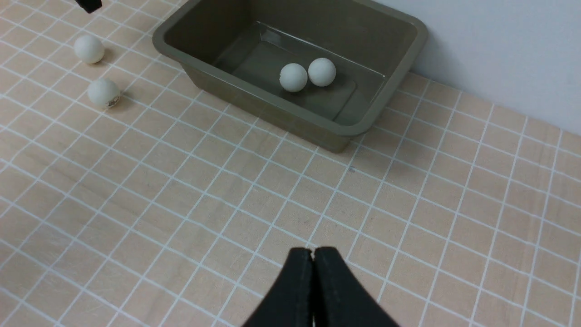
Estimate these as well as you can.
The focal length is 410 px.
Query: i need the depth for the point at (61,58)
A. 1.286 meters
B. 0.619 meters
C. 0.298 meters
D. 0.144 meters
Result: B.
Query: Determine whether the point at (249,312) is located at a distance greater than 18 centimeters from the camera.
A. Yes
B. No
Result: A.
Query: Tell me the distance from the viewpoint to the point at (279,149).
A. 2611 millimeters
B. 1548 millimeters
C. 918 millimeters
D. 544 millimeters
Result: D.
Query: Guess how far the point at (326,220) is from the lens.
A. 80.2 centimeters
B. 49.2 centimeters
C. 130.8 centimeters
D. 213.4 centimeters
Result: B.
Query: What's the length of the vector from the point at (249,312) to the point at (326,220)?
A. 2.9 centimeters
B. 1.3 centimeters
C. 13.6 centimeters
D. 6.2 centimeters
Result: C.
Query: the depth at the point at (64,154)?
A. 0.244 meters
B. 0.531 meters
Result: B.
